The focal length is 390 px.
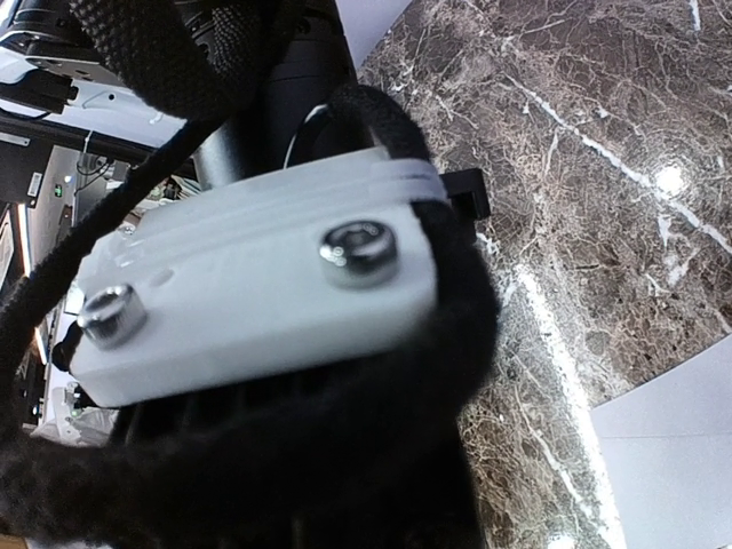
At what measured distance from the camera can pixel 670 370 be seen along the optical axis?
16.4 cm

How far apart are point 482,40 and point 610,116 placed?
176 millimetres

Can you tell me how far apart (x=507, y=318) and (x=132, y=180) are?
25.9 cm

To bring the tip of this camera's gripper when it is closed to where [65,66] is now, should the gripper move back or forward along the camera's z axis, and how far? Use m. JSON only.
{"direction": "forward", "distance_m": 0.018}

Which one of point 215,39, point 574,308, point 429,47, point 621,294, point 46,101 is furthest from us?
point 429,47

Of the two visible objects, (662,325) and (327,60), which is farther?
(662,325)

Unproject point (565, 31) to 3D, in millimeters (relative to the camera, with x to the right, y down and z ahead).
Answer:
(177, -204, 253)

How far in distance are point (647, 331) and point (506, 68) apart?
0.833ft

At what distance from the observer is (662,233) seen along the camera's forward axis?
7.22 inches

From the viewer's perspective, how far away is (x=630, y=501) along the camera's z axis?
162mm

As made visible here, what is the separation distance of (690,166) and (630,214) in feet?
0.17

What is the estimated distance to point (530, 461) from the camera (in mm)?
226

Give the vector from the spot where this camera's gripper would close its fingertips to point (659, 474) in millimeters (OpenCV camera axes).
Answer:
(169, 59, 60)

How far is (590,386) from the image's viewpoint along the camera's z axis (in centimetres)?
20.6

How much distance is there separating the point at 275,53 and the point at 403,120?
0.168 ft

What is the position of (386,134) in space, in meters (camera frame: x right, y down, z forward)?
(0.005, -0.023, 0.060)

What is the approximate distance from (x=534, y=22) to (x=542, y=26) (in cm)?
1.3

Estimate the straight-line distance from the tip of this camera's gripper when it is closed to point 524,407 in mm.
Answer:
192

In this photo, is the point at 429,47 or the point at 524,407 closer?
the point at 524,407

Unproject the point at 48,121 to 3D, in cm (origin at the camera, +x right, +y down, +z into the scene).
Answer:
(-54.3, -27.1, 51.1)

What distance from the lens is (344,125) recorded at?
94 mm

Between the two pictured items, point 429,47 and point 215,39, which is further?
point 429,47

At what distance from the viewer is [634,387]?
0.18 meters

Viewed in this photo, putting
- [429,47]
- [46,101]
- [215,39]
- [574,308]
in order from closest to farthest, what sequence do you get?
[215,39] → [574,308] → [46,101] → [429,47]

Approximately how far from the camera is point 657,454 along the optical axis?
0.16 metres

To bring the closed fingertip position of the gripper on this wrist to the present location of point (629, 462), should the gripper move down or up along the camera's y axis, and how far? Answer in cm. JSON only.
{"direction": "down", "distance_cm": 5.6}

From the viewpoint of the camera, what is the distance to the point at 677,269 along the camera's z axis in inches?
6.81
